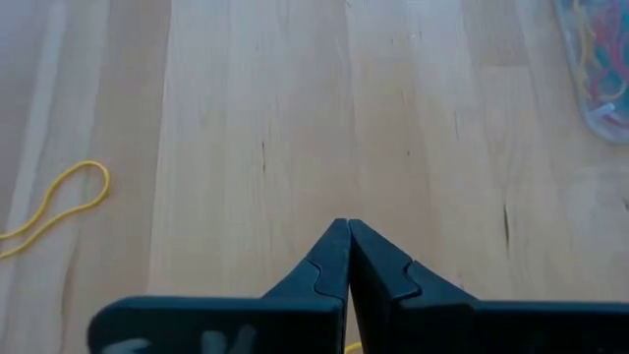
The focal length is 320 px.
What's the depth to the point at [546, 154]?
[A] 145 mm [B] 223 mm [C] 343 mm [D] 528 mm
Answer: B
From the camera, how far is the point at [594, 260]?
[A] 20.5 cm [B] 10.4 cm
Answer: A
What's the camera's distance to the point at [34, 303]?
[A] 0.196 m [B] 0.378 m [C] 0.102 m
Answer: A
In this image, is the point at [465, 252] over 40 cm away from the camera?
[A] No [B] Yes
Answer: A
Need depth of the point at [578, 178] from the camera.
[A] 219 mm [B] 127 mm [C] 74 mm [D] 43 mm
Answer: A
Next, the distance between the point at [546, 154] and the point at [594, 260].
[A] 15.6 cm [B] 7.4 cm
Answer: B
